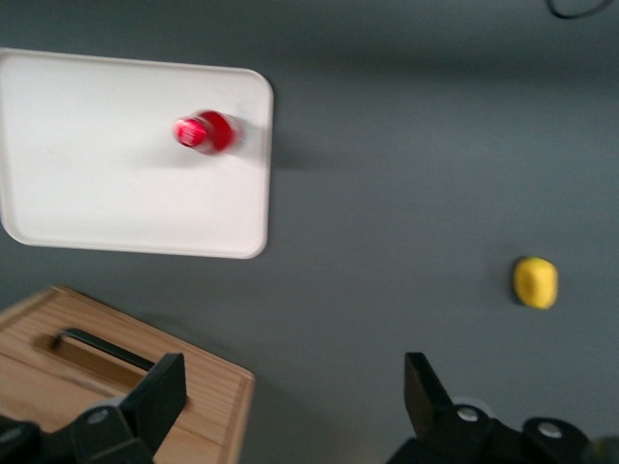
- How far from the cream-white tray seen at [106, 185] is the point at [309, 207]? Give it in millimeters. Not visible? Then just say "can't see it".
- 297 millimeters
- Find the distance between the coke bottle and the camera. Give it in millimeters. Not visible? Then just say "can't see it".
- 385 millimeters
